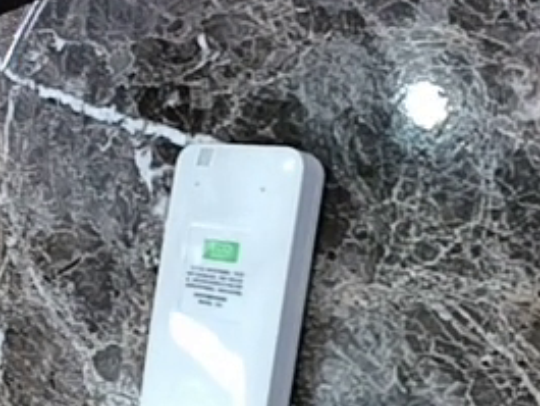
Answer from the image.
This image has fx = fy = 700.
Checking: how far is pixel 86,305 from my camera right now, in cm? Depth: 29.2cm.
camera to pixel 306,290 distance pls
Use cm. Roughly 23.0cm.
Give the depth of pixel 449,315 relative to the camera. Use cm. 20.8cm.
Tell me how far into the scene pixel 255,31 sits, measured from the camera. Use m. I'd say 0.268m.
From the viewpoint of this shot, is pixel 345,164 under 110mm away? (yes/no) no
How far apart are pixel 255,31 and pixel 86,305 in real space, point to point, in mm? Roughly 134mm.
